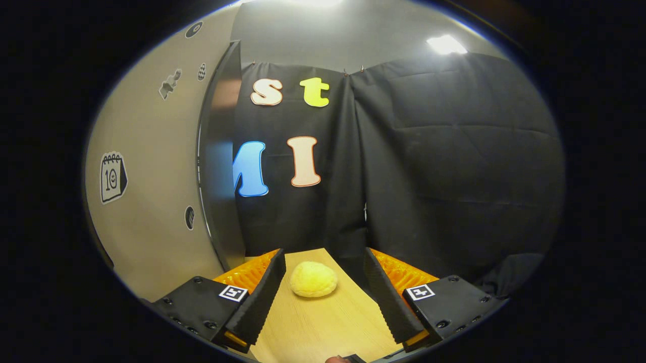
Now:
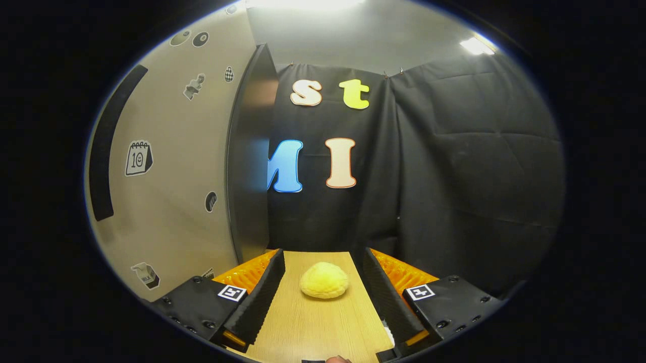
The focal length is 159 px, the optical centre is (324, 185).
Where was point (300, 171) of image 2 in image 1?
[264, 173]
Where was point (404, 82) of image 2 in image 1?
[363, 80]
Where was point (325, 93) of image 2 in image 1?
[285, 92]
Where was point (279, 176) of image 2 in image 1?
[244, 180]
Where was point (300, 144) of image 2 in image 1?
[262, 145]
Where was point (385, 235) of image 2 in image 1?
[354, 227]
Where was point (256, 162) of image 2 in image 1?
[222, 167]
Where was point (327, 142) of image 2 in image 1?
[289, 141]
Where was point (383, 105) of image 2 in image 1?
[342, 102]
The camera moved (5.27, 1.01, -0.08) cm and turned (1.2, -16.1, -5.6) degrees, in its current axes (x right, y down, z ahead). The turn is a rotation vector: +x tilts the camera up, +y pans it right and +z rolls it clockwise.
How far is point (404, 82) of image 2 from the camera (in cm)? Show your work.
In image 1: (363, 80)
Lens distortion: too large to triangulate
Depth ≈ 76.0 cm
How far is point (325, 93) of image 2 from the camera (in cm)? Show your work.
In image 1: (285, 92)
Lens distortion: too large to triangulate
Depth ≈ 84.9 cm
